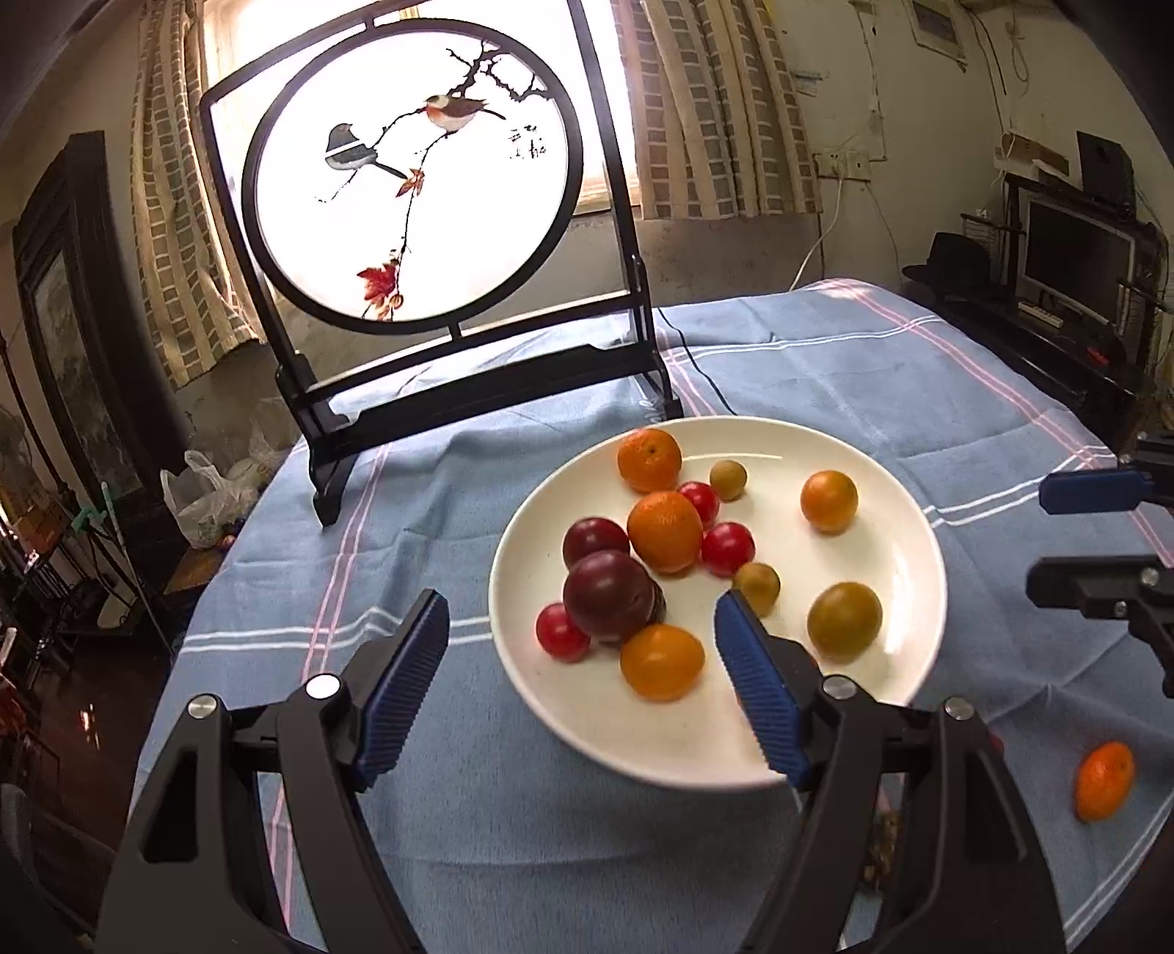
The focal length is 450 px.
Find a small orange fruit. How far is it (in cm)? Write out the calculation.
Position in the image: (666, 531)
Edge pixels: (647, 494), (684, 569)
Apparent size = sqrt((684 - 647)^2 + (569 - 494)^2) = 84 px
Physical size: about 4.6 cm
Distance = focal length * physical size / apparent size = 450 * 4.6 / 84 = 24.6 cm
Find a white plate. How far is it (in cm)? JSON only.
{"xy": [698, 740], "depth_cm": 17.5}
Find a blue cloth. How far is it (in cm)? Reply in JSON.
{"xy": [515, 846], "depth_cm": 15.2}
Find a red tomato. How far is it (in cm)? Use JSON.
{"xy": [727, 548], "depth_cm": 23.5}
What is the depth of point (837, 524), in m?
0.231
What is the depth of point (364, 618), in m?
0.258
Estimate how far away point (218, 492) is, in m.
0.850
